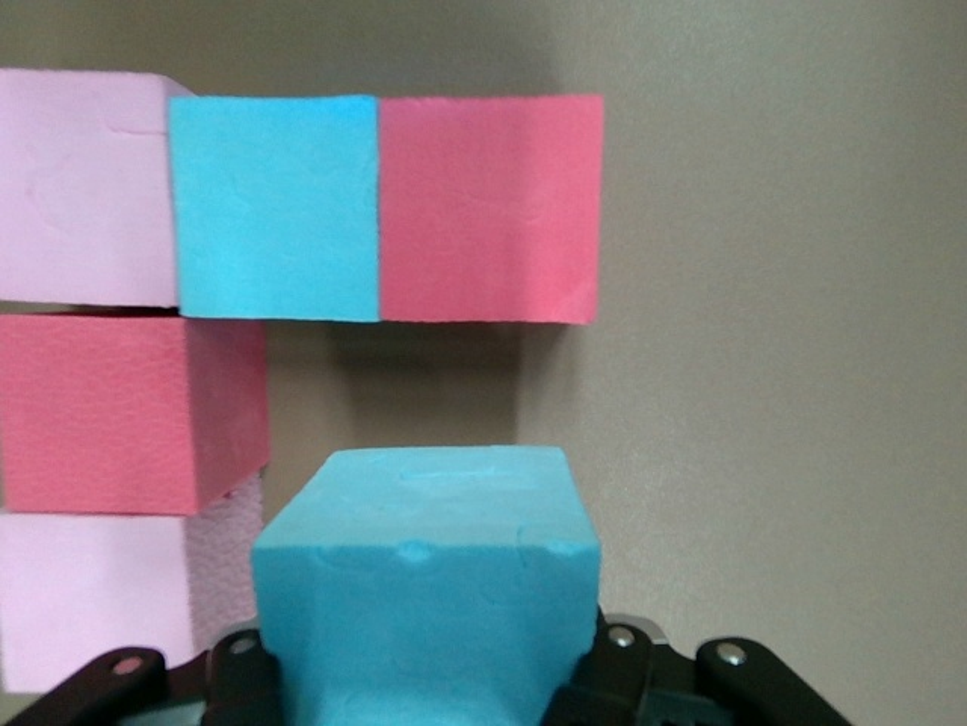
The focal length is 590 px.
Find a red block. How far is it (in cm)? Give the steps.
Position in the image: (136, 415)
Opposite edges: (134, 315), (134, 513)
Apparent size = 513 - 315 = 198 px
Physical size ~ 5.8 cm
Depth = focal length * physical size / apparent size = 590 * 5.8 / 198 = 17.3 cm
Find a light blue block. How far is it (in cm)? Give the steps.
Position in the image: (428, 575)
Opposite edges: (256, 586), (597, 586)
Apparent size = 597 - 256 = 341 px
Physical size ~ 5.9 cm
Depth = focal length * physical size / apparent size = 590 * 5.9 / 341 = 10.2 cm
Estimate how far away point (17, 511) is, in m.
0.17
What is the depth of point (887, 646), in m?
0.23
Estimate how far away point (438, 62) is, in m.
0.21
